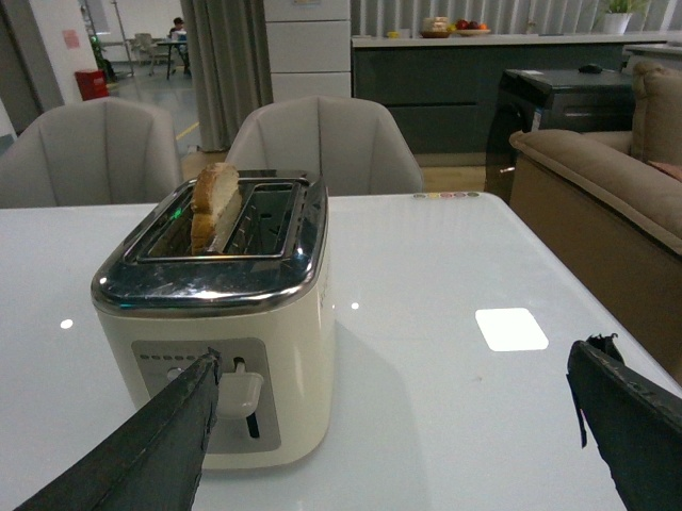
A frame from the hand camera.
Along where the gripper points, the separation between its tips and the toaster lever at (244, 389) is 10.1 centimetres.
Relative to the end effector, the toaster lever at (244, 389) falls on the left.
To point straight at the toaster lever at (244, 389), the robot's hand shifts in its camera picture down.
